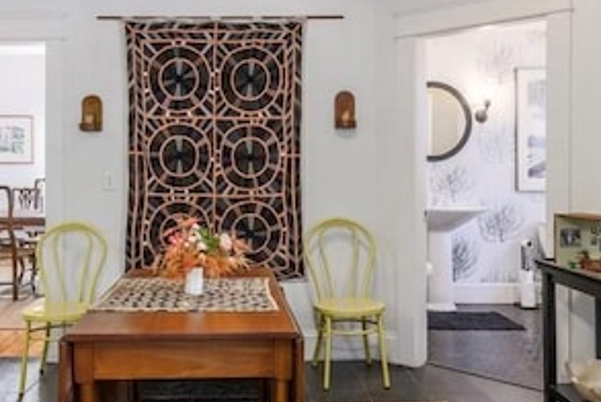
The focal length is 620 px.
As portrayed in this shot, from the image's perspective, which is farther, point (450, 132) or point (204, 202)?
point (450, 132)

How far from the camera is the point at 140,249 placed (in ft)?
12.3

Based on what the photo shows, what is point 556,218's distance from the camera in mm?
3053

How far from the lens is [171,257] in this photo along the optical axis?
7.67 ft

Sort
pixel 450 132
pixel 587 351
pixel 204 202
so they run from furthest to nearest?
pixel 450 132 > pixel 204 202 > pixel 587 351

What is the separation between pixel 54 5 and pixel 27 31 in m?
0.23

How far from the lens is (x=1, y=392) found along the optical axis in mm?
3226

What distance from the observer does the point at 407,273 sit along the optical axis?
384cm

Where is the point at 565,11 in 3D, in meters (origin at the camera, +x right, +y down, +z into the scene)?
(1.30, -0.95, 3.21)

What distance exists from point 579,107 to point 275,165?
1.65 meters

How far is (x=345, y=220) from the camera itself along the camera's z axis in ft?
12.7

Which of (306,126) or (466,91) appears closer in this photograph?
(306,126)

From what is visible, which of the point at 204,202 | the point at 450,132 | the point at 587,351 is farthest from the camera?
the point at 450,132

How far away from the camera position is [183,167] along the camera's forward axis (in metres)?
3.76

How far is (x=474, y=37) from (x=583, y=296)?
2.94 m

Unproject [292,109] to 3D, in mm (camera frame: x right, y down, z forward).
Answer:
(-63, -561, 3806)

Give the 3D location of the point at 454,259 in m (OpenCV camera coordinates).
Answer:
(1.30, 0.50, 5.56)

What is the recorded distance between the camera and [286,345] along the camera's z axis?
1736 millimetres

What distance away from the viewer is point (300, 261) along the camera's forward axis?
3866 mm

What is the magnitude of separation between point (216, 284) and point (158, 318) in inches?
23.0

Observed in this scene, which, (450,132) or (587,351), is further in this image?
(450,132)

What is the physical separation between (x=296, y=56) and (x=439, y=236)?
2.09 meters

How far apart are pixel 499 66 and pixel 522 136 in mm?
626
